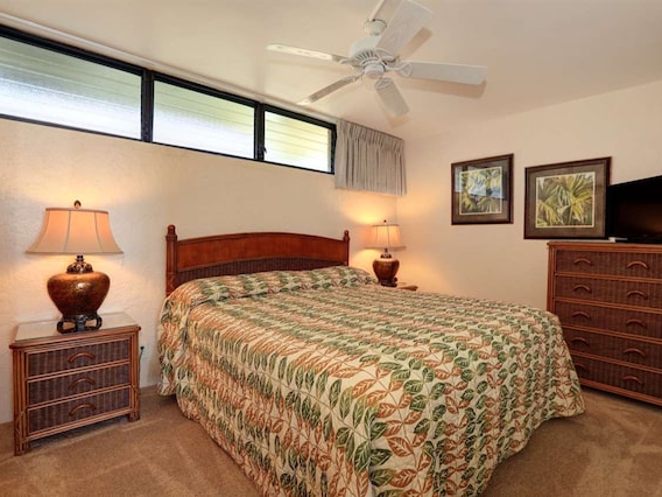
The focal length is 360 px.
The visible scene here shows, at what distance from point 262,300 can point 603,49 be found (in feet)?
9.58

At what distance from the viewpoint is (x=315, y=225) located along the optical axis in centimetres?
391

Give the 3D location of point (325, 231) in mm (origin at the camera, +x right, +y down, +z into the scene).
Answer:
(-51, -189, 4011)

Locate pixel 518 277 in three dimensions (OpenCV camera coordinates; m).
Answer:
(1.95, 0.30, 3.63)

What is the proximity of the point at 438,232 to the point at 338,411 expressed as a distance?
3.44 m

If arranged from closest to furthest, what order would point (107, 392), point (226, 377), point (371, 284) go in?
1. point (226, 377)
2. point (107, 392)
3. point (371, 284)

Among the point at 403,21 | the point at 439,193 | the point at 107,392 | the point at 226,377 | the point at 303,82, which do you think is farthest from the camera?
the point at 439,193

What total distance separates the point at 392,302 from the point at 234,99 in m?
2.32

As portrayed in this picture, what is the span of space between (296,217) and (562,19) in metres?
2.62

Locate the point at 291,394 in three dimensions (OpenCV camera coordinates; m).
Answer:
(-0.15, 0.59, 1.44)

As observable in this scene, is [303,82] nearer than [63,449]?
No

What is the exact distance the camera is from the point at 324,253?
391 cm

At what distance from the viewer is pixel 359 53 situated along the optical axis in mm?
1876

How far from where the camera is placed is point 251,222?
3.39 metres

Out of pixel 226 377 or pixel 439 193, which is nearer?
pixel 226 377

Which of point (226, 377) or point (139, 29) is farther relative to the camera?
point (139, 29)

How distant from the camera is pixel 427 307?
7.63 ft

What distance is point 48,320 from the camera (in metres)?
2.47

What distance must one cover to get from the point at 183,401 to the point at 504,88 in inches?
136

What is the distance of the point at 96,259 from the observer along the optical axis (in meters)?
2.62

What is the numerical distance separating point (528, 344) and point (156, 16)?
2885 mm

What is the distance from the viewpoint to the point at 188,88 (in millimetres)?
3064

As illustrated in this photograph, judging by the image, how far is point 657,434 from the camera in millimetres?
2125
